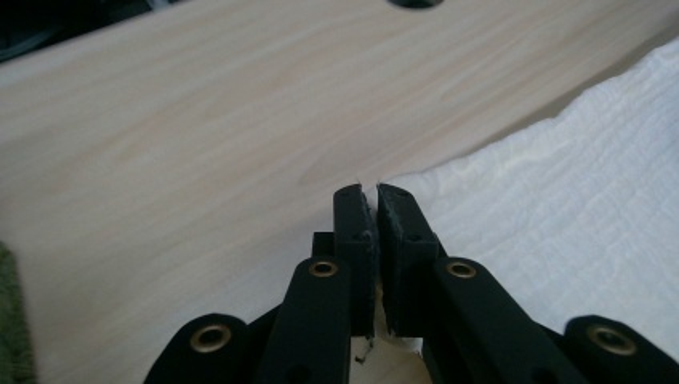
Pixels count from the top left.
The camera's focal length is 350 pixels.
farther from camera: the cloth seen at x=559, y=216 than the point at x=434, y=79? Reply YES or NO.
NO
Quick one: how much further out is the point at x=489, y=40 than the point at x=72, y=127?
The extra depth of the point at x=489, y=40 over the point at x=72, y=127 is 0.036 metres.
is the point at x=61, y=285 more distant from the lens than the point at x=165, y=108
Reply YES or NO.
NO
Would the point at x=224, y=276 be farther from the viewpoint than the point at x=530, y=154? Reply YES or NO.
NO
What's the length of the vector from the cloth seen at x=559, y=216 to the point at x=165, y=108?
distance from the cloth seen at x=559, y=216 to the point at x=165, y=108 is roughly 0.220 metres
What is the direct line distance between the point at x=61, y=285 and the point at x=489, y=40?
The actual distance between the point at x=61, y=285 and the point at x=489, y=40 is close to 0.276 metres.
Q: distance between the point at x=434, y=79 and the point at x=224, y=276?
The vector from the point at x=434, y=79 to the point at x=224, y=276 has a length of 0.164 metres.
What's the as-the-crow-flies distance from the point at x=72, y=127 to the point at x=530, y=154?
The real-world distance between the point at x=72, y=127 and the point at x=530, y=154 is approximately 0.254 metres.
